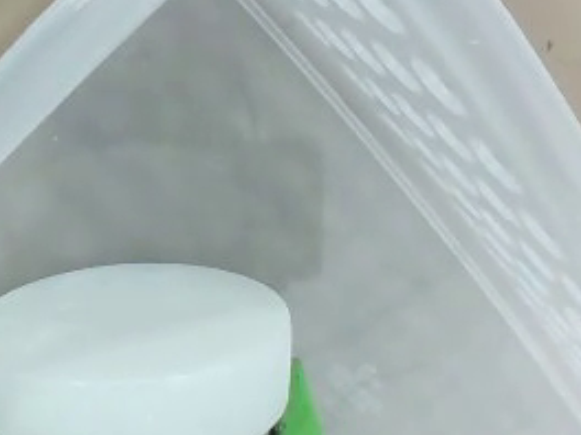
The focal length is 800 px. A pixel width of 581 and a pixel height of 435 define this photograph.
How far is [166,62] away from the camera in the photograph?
137mm

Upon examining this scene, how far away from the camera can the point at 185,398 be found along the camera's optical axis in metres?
0.11

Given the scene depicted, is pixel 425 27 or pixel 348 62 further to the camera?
pixel 348 62

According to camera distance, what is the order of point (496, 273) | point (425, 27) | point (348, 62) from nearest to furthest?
point (425, 27), point (348, 62), point (496, 273)

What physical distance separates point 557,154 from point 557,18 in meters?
0.09

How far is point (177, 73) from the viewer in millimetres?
138

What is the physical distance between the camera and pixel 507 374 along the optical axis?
181mm

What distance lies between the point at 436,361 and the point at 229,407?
0.246 feet

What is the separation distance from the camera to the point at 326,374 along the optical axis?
0.17 metres

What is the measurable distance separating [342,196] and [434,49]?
0.08 meters

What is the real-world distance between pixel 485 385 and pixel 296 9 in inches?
3.87

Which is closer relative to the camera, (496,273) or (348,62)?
(348,62)

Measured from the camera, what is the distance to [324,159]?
150 millimetres

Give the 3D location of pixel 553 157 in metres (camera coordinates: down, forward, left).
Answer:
(-0.006, 0.076, -0.026)

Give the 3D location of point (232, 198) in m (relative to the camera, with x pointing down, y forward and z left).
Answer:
(-0.004, 0.150, 0.011)

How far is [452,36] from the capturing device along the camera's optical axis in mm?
71

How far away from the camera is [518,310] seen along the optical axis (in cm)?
17.3

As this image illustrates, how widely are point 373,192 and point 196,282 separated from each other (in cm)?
4.1

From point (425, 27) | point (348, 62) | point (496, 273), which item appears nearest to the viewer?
point (425, 27)

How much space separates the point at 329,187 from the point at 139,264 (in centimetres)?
3.9

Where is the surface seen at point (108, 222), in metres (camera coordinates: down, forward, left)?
(0.001, 0.147, 0.034)

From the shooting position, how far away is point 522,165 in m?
0.08
